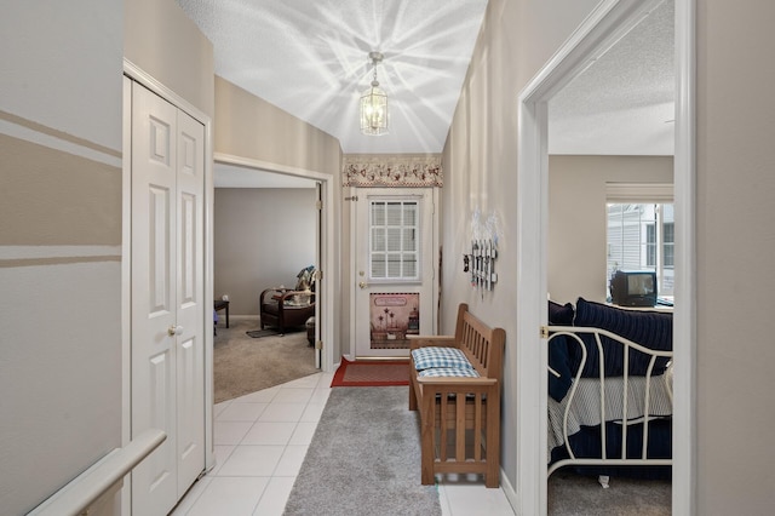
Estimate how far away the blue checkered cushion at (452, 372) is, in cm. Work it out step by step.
Endpoints: (418, 372), (478, 373)
Real size ≈ 36.5 cm
Apparent size = sqrt((478 - 418)^2 + (373 - 372)^2) = 60 px
Focal length ≈ 380 px
Depth = focal length * real size / apparent size = 380 * 36.5 / 60 = 231.2 cm
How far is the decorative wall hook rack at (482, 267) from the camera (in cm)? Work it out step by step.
Endpoints: (481, 239), (481, 289)
Real size ≈ 33.1 cm
Apparent size = 289 - 239 = 50 px
Depth = focal length * real size / apparent size = 380 * 33.1 / 50 = 251.6 cm
